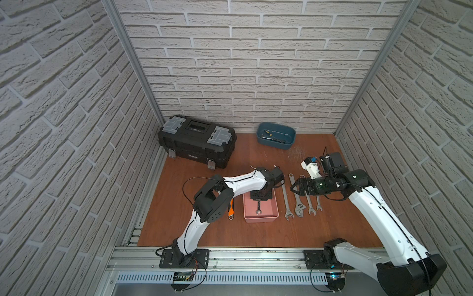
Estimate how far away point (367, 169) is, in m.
0.973
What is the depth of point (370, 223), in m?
0.467
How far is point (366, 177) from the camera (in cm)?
50.8
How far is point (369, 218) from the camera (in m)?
0.468
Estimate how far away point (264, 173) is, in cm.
69.4
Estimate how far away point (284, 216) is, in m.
0.872
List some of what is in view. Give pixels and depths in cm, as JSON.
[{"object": "screwdriver in teal bin", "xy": [271, 135], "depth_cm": 120.3}, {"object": "black plastic toolbox", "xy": [221, 141], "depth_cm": 93.8}, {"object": "teal plastic bin", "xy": [278, 135], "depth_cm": 121.4}]
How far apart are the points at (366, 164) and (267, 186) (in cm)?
64.6
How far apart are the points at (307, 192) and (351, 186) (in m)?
0.175
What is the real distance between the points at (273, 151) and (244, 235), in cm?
53.1
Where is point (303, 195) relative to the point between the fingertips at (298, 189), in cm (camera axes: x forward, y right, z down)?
-9.2, -0.9, 0.3
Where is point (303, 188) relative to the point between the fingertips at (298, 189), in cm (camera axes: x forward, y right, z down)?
-9.2, -0.9, -2.2
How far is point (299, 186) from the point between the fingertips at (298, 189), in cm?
9.7
